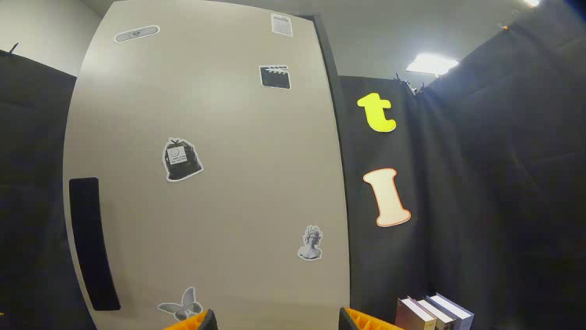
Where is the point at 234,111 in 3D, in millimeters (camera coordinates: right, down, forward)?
(-68, -74, 290)

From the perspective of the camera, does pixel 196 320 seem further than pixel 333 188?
No

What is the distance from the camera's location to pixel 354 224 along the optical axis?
1.152 ft

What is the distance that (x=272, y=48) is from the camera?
1.122 ft

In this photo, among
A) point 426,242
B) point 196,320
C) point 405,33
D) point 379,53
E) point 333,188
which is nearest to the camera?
point 196,320

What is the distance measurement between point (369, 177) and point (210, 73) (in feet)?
3.038

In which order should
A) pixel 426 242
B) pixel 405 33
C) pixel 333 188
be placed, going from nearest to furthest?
1. pixel 333 188
2. pixel 426 242
3. pixel 405 33

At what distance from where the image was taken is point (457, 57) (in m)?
2.153

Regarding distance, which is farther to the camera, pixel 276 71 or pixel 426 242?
pixel 426 242

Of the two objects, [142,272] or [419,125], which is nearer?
[142,272]

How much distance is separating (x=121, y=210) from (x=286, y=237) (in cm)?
19.5

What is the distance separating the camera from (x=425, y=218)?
0.990 metres

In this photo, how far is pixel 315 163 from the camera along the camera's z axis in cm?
33.8

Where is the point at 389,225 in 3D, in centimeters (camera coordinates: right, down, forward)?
(41.2, 27.4, 97.4)

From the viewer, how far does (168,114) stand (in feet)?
0.809

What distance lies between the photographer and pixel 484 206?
0.776 meters

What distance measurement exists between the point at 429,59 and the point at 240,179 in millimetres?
3029

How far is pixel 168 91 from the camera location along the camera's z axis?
250 mm

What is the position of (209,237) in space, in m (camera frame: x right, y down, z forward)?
(-0.090, 0.087, 0.246)

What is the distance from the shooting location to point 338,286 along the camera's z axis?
0.321 metres

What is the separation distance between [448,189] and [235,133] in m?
1.022

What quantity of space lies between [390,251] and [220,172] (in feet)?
2.948

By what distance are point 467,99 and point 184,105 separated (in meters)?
1.162
